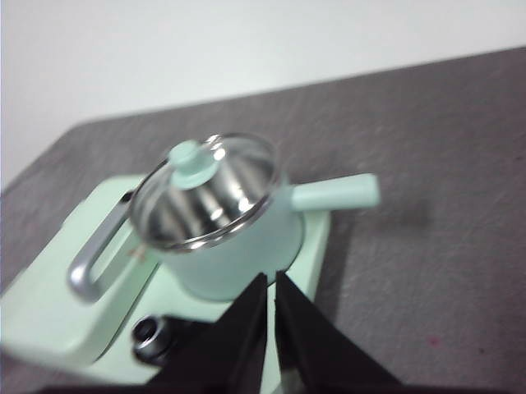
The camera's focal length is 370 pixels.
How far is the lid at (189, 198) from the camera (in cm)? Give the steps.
Actual span ≈ 15.0 cm
Edge pixels: (138, 233), (270, 145)
Span in pixels = √((270 − 138)² + (233 − 145)²) = 159 px
Distance = focal length × actual span / span in pixels = 370 × 15.0 / 159 = 34.9 cm
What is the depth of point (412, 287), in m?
0.368
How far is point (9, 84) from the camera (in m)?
1.038
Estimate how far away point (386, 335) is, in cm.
34.3
